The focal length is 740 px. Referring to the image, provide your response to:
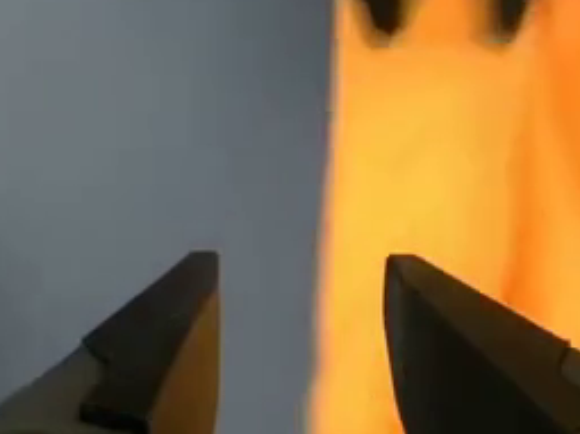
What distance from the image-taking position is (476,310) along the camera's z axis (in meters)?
0.09

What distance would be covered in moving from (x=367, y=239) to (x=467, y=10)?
6.5cm

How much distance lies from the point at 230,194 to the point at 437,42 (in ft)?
0.24

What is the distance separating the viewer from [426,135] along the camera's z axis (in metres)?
0.19

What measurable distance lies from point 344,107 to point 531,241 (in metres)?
0.06

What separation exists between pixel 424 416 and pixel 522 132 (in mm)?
115

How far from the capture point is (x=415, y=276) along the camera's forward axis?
0.323ft

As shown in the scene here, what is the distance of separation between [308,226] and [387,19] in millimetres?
61

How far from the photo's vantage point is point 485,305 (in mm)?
89

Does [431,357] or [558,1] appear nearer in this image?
[431,357]

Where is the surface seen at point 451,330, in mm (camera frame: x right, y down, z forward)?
(17, 12, 83)

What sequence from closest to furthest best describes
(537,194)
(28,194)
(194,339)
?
(194,339)
(537,194)
(28,194)

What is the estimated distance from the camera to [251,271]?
0.697ft

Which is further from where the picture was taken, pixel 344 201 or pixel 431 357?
pixel 344 201

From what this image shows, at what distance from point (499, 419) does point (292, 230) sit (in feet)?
0.46

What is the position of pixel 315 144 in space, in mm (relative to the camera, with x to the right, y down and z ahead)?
(7, -22, 218)

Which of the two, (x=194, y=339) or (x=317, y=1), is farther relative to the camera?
(x=317, y=1)

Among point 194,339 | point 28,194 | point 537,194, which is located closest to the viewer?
point 194,339

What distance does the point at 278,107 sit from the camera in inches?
8.93

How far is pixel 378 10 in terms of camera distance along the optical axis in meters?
0.19

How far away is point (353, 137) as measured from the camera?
199 millimetres

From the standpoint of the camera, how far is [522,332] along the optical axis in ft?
0.27

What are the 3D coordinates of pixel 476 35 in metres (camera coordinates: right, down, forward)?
(0.048, -0.047, 0.192)
